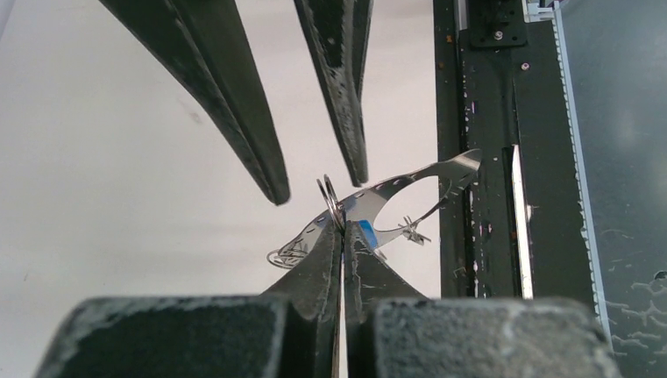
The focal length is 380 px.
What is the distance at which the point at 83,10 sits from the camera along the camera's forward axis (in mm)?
628

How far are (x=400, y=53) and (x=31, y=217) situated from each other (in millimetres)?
550

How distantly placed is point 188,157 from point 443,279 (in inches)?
14.17

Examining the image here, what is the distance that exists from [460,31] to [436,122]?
5.37 inches

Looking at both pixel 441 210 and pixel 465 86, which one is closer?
pixel 441 210

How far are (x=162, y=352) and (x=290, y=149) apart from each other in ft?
1.52

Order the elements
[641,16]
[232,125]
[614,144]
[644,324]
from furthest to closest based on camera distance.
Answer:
[641,16] > [614,144] > [644,324] > [232,125]

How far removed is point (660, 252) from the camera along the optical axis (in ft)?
1.23

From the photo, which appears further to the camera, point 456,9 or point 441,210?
point 456,9

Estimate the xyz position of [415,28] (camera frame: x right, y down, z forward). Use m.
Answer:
(0.114, -0.221, 0.510)

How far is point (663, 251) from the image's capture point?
14.75 inches

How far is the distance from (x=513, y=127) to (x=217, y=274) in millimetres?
396

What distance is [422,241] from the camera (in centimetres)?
42.7

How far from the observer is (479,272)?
40.3 centimetres

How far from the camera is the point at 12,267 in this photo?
510 mm

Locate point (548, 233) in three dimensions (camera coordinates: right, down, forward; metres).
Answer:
(0.234, 0.049, 0.400)

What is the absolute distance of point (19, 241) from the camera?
52.0 centimetres

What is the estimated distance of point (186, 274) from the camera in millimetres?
465

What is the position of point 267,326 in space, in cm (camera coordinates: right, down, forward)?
(-0.6, 1.2, 3.3)

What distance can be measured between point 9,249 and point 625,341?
74.3cm

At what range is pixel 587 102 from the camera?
433 mm

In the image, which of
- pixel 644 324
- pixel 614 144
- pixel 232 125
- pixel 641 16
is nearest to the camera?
pixel 232 125
